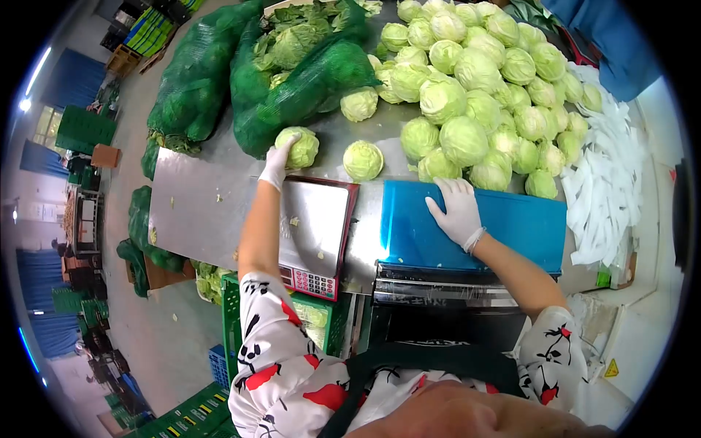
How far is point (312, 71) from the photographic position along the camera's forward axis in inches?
17.93

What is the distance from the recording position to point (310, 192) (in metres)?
0.545

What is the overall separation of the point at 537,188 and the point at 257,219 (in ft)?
2.271

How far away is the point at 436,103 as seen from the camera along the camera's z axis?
0.394m

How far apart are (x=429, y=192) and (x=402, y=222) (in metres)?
0.084

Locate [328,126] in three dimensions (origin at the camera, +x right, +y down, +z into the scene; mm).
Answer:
(-57, -288, 668)

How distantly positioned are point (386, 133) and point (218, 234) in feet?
2.272

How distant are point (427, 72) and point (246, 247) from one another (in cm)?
55.5

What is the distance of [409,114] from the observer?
0.634m

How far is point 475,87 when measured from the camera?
40.7 centimetres

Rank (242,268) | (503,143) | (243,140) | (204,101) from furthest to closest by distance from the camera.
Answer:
1. (204,101)
2. (243,140)
3. (503,143)
4. (242,268)

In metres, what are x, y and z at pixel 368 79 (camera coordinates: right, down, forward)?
(0.057, -0.352, 0.493)

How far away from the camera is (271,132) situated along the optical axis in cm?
54.1

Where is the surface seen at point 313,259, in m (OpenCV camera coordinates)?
(-0.081, 0.102, 0.544)

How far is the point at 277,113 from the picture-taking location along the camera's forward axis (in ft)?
1.660

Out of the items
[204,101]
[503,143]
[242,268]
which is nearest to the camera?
[242,268]

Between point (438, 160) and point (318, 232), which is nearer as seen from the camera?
point (438, 160)

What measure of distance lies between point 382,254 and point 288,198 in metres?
0.300

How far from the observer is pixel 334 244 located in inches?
21.07

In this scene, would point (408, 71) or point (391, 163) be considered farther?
point (391, 163)

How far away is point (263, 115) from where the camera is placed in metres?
0.505

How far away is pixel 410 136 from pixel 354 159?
0.151 meters

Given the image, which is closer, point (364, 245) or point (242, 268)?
point (242, 268)
